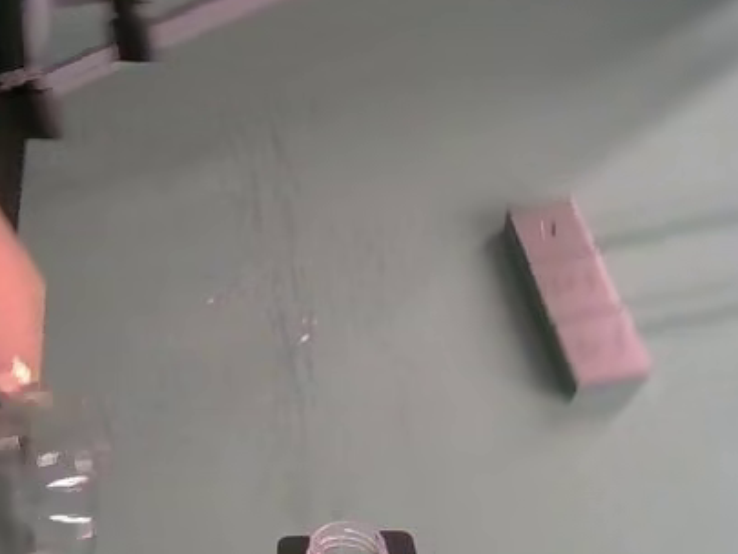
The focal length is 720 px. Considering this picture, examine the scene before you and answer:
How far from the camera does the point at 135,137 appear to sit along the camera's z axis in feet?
3.438

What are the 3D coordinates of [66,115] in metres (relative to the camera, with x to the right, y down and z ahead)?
(-0.465, -0.249, 1.079)

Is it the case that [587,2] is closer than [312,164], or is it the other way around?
[312,164]

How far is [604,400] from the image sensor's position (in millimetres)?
815

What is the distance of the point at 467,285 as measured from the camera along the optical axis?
2.960 ft

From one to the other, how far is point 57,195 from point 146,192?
5.17 inches

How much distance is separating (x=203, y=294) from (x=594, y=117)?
1.980ft

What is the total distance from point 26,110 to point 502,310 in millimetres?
700

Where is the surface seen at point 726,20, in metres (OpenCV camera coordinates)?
(0.546, -0.392, 1.155)

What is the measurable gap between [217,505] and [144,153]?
0.535 meters

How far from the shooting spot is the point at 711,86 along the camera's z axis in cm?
107.8

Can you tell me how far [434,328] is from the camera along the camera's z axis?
870 mm

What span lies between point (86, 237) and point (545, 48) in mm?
739

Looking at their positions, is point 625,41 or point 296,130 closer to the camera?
point 296,130

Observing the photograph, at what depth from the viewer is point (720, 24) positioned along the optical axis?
115.1 cm

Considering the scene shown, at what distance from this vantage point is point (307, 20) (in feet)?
3.882

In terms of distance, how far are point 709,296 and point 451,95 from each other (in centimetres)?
45.2

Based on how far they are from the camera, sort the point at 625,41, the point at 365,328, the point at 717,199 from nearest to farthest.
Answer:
1. the point at 365,328
2. the point at 717,199
3. the point at 625,41

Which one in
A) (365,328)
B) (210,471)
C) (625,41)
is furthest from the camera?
(625,41)

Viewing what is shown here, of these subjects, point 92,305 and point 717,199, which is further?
point 717,199

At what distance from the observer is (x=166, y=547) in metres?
0.728

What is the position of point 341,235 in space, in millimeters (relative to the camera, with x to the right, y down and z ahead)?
(-37, -53, 947)

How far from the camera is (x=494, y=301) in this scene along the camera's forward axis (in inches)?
35.05
